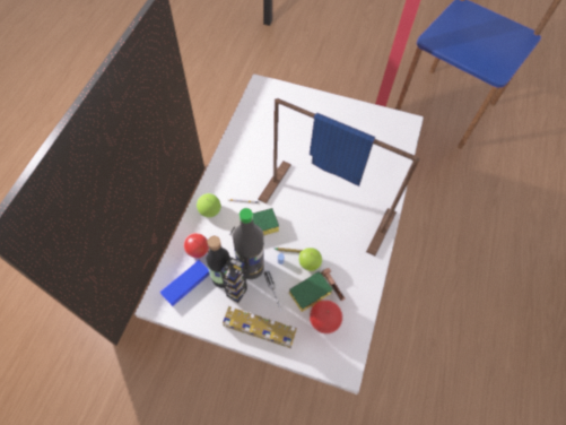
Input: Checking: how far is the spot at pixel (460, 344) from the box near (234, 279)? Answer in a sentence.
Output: The distance of the spot at pixel (460, 344) from the box near (234, 279) is about 1.25 m.
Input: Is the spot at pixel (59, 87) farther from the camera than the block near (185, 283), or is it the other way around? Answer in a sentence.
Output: Looking at the spot at pixel (59, 87) and the block near (185, 283), the one further back is the spot at pixel (59, 87).
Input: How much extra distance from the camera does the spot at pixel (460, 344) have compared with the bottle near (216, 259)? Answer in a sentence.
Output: Measured from the camera, the spot at pixel (460, 344) sits behind the bottle near (216, 259) by 0.81 m.
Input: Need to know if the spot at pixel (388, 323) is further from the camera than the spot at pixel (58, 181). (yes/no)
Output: Yes.
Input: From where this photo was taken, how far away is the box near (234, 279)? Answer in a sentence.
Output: By my estimate, the box near (234, 279) is 1.04 m from the camera.
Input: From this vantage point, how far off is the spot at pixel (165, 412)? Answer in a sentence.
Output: From where the picture was taken, the spot at pixel (165, 412) is about 1.72 m away.
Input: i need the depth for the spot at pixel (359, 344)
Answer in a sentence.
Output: The picture puts the spot at pixel (359, 344) at a depth of 1.15 m.
